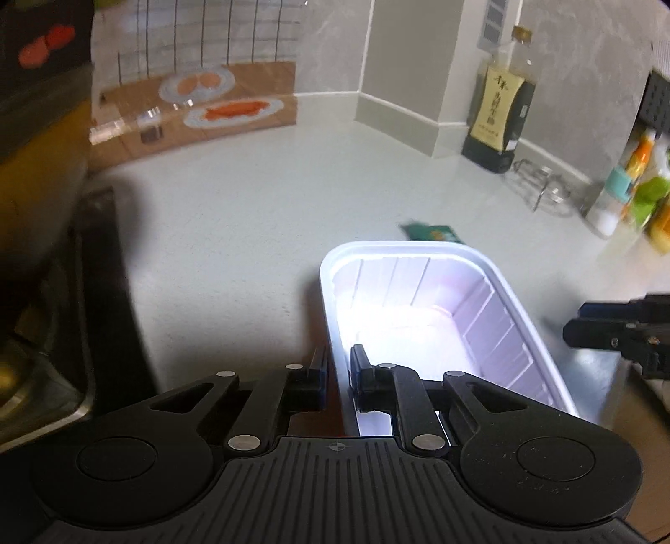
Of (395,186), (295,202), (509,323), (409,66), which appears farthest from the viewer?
(409,66)

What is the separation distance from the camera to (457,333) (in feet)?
0.670

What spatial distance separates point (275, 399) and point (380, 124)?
54.6cm

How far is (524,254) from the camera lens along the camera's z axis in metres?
0.300

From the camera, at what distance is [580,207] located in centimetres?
41.8

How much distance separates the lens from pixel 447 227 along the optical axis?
31.2 centimetres

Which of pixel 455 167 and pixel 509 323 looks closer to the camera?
pixel 509 323

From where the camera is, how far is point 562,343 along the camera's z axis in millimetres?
212

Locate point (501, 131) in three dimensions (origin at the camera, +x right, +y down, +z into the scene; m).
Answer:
(0.267, -0.233, 0.412)

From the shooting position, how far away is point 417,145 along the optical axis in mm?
474

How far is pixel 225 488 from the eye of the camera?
0.148 feet

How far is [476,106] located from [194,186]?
45.9 cm

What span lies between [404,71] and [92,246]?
516 mm

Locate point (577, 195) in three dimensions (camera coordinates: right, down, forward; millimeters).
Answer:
(434, -146, 421)

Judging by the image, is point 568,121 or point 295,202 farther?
point 568,121

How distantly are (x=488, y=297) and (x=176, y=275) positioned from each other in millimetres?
225

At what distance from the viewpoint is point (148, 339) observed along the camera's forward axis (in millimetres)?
178

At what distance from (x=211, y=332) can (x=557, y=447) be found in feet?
0.633

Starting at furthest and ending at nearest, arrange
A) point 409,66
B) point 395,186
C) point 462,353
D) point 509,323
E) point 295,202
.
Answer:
point 409,66 → point 395,186 → point 295,202 → point 462,353 → point 509,323

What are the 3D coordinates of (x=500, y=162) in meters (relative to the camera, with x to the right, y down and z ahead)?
(0.274, -0.189, 0.445)

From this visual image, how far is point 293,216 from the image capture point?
11.63 inches

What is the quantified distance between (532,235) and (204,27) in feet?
1.711

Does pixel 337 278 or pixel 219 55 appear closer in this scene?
pixel 337 278
